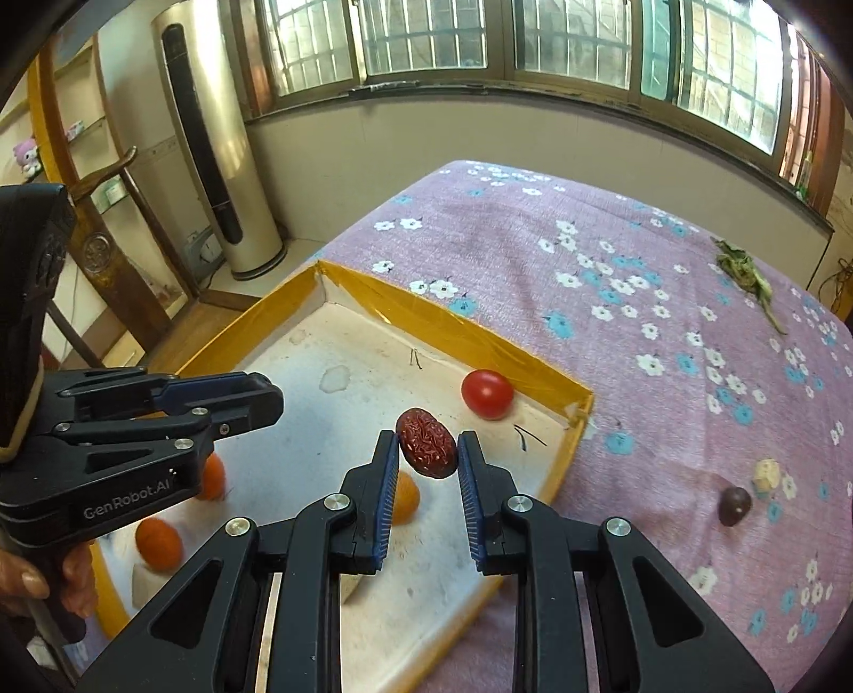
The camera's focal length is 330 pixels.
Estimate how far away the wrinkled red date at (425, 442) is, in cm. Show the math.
Actual span ≈ 3.0 cm
Edges: (402, 413), (450, 475)
Span in the image = sqrt((450 - 402)^2 + (475 - 413)^2) = 78 px
Distance from the camera = focal length * actual span / span in the image = 330 * 3.0 / 78 = 12.7 cm
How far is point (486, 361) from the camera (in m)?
0.21
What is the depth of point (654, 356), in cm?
22.1
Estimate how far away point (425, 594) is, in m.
0.14
